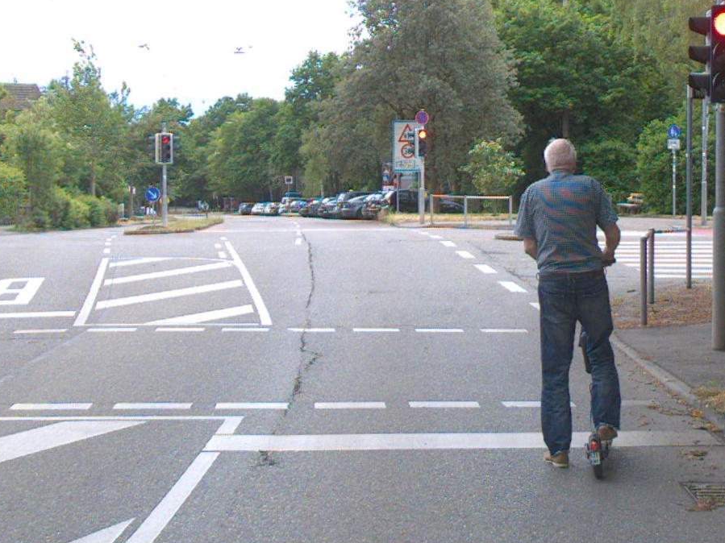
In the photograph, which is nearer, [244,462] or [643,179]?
[244,462]

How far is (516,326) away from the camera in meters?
14.7

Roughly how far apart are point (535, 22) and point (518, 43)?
4.41 feet

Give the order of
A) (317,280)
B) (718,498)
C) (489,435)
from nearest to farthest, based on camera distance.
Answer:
(718,498)
(489,435)
(317,280)

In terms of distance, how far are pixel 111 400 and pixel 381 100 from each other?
1720 inches

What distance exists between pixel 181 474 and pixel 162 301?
1018cm

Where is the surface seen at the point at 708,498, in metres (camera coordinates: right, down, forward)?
(1.81, 1.14, 6.77)

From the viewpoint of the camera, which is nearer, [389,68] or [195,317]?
[195,317]

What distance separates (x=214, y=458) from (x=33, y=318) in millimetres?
8483

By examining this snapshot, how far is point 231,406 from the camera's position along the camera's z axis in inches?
375

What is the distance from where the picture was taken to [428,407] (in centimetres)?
950

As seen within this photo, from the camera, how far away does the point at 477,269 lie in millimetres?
22651

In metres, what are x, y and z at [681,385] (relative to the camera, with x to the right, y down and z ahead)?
(2.49, 0.86, 10.08)

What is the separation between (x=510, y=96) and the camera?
6080cm

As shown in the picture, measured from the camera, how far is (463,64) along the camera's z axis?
169 feet

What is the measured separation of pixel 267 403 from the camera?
9833mm

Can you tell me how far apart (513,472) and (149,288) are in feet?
41.9

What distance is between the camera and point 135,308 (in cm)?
1653

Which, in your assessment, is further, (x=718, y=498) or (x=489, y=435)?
(x=489, y=435)

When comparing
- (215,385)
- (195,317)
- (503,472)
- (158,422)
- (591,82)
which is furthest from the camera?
(591,82)

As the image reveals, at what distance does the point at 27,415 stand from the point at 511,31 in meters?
53.6

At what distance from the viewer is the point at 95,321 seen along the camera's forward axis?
15.3 meters

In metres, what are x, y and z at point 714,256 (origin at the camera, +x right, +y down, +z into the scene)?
(7.08, -0.27, 25.75)
